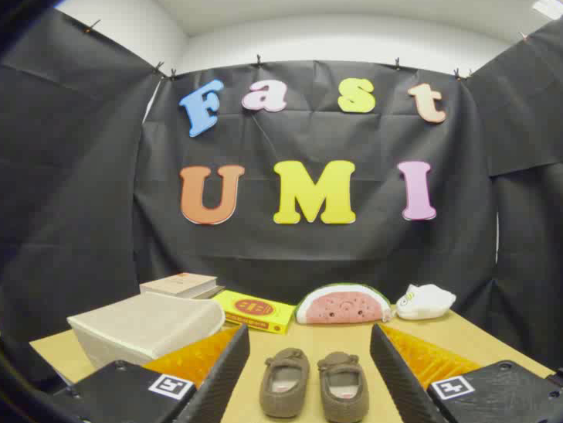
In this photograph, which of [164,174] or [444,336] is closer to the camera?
[444,336]

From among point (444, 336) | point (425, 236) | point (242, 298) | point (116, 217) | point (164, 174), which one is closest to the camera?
point (444, 336)

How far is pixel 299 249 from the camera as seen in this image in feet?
3.450

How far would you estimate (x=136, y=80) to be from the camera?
3.626ft

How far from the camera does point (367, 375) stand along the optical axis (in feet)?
1.249

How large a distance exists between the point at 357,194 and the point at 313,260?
1.230 ft

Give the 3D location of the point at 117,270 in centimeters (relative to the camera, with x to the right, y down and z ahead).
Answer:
(-85.1, 32.5, 101.8)

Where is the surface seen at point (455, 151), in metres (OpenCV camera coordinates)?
(0.808, -0.340, 0.937)

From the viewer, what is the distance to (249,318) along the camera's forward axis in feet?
2.153

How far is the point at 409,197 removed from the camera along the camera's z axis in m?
0.971

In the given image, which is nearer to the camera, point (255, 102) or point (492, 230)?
point (492, 230)

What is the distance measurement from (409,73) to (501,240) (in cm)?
112.8

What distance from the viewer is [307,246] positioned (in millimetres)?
1048

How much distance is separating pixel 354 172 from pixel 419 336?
792 millimetres

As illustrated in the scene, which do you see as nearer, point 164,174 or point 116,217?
point 116,217

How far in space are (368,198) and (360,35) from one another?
4.072 feet

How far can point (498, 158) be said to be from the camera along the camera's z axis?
81.2 centimetres

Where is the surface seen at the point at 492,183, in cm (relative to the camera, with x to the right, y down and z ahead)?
(99.6, -16.4, 86.7)

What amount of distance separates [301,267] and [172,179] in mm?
820

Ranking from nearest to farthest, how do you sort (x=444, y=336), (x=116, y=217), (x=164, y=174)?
(x=444, y=336)
(x=116, y=217)
(x=164, y=174)

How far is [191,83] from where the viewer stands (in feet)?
4.283

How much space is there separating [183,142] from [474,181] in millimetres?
1502

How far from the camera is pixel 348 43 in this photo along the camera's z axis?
1134 millimetres
